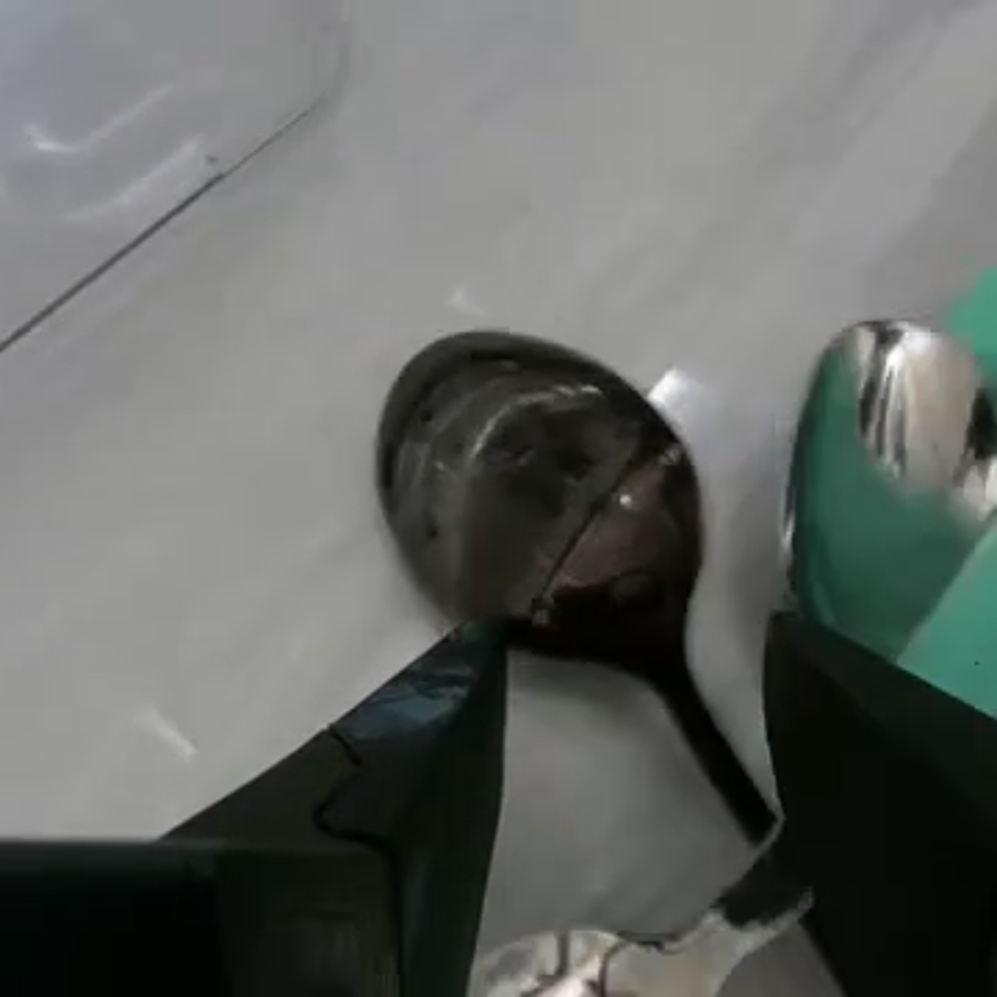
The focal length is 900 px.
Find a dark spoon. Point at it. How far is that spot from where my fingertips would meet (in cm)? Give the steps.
Where the fingertips would meet: pixel (622, 662), depth ≈ 11.0 cm
Dark spoon: pixel (535, 466), depth ≈ 11.2 cm
Ahead = object depth − fingertip depth = 11.2 − 11.0 = 0.2 cm
Right of the fingertips ≈ -1.1 cm
Down from the fingertips ≈ -2.4 cm
Total distance = √(ahead² + right² + down²) = √(0.2² + (-1.1)² + (-2.4)²) = 2.6 cm
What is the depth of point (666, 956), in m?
0.101
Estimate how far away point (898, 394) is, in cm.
11.5
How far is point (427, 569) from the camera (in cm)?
11.3
